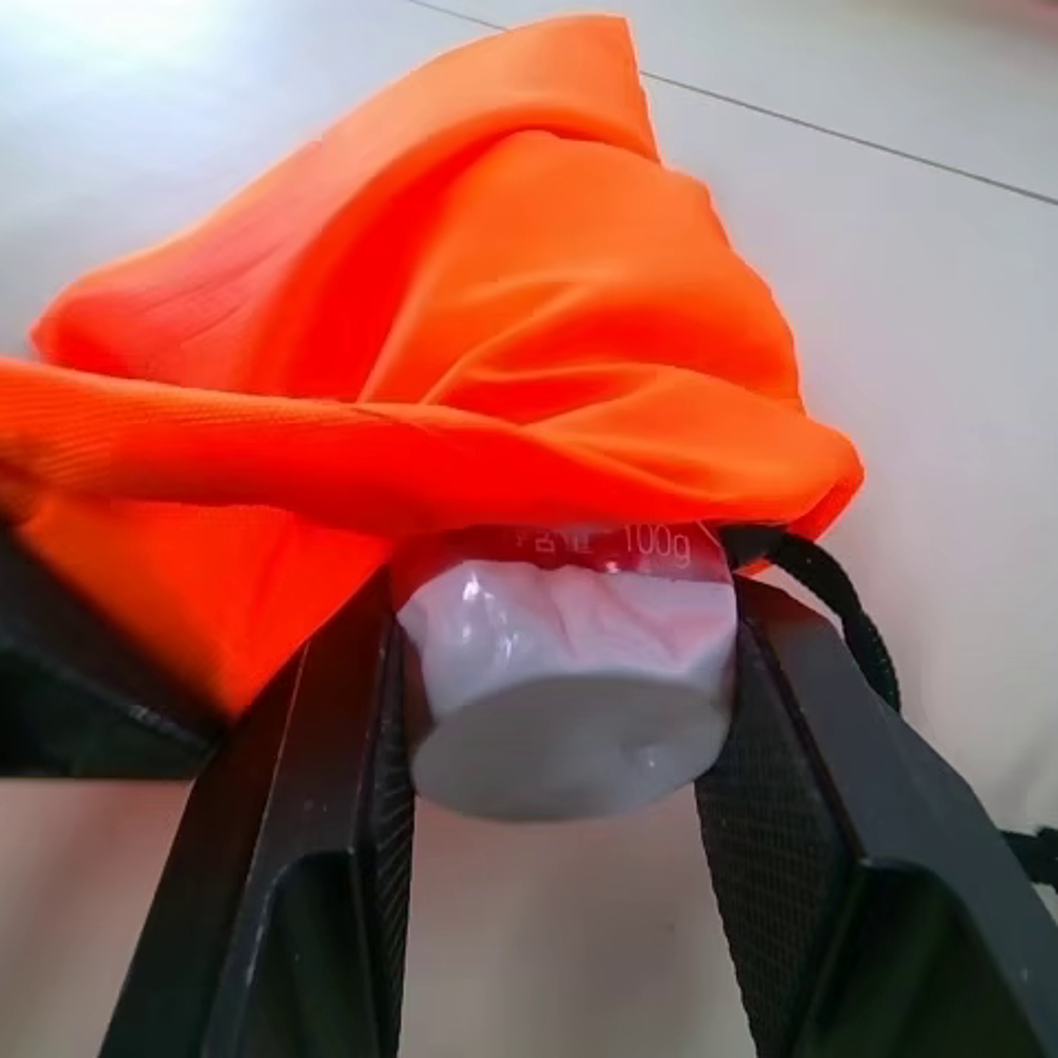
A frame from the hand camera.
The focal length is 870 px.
Say the depth of the white tube near <563, 649>.
Options: 23.9 cm | 6.9 cm | 15.8 cm | 10.5 cm
6.9 cm
What width must the gripper clear to close on the white tube near <563, 649>?
2.6 cm
